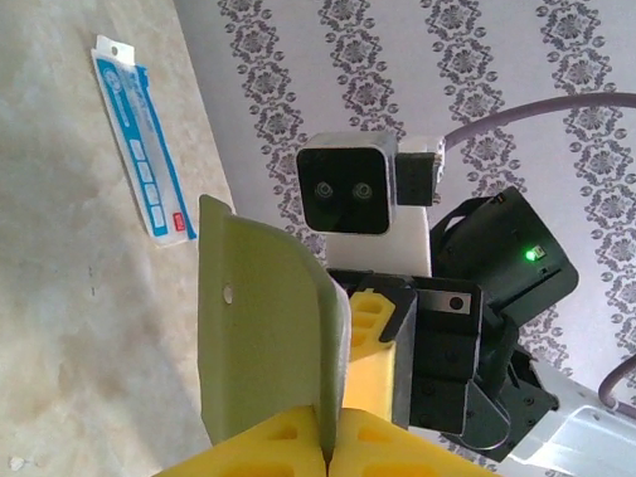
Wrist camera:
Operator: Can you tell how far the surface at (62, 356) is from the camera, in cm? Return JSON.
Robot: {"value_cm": 29.4}
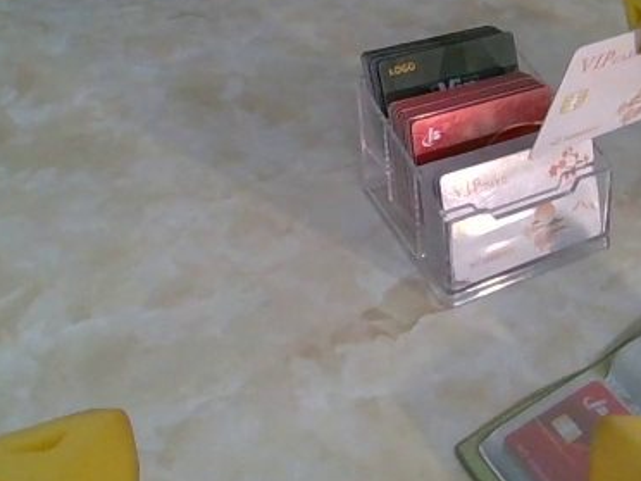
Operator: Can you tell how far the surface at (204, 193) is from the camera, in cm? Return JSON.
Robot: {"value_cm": 38.6}
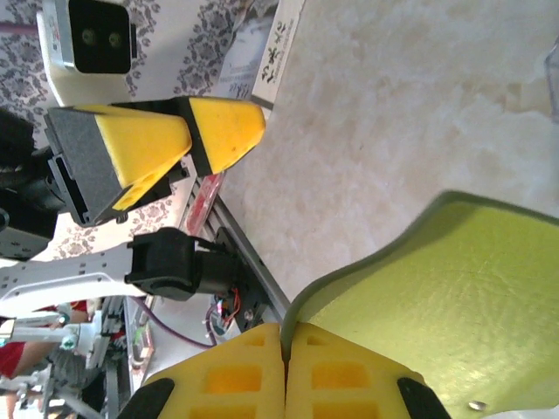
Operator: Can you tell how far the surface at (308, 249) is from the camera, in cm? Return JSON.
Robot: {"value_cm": 39.7}
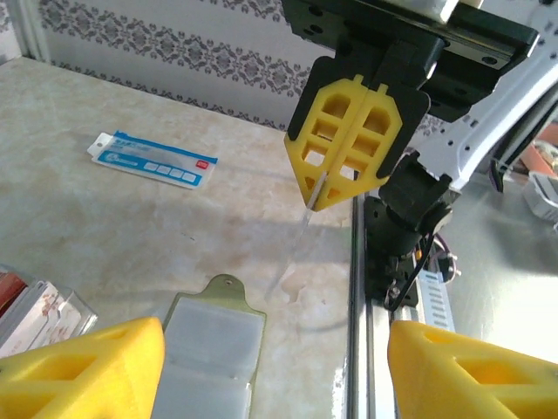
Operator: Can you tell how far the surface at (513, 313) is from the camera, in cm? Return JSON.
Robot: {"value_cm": 47.3}
